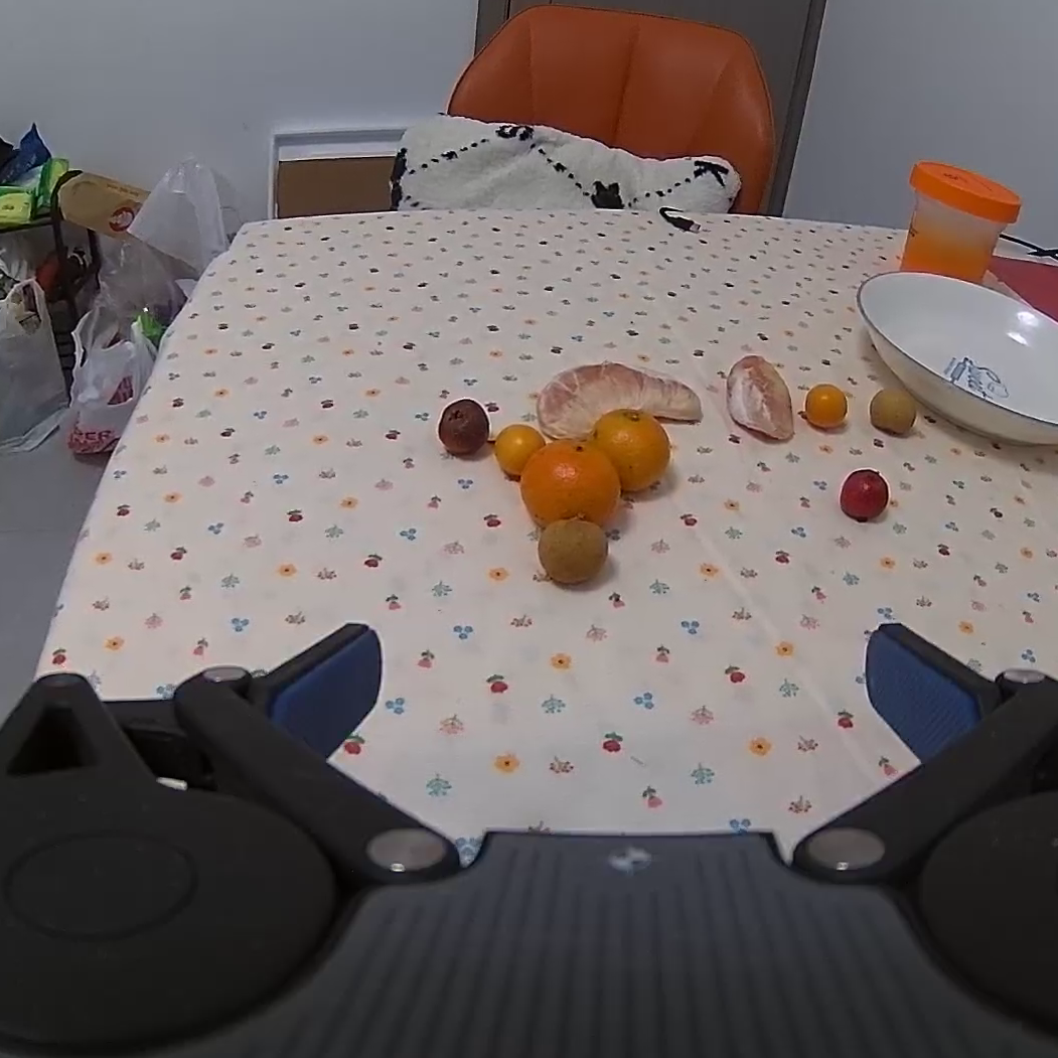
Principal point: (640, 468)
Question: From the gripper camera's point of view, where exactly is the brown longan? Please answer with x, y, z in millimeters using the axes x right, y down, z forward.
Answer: -21, 38, 287

